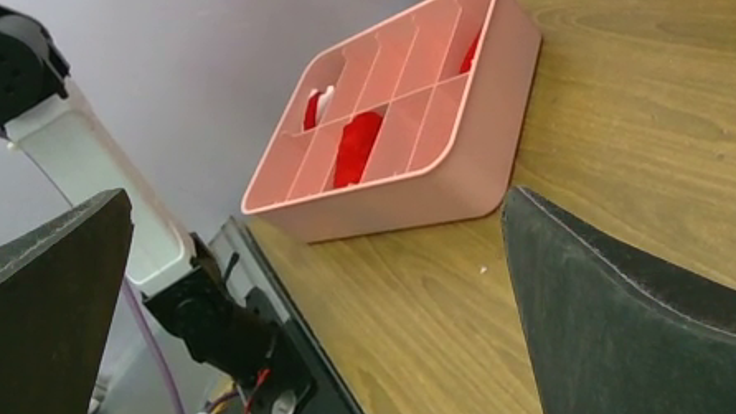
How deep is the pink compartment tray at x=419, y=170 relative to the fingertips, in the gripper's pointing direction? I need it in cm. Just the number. 21
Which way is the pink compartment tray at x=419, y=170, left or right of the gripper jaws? right
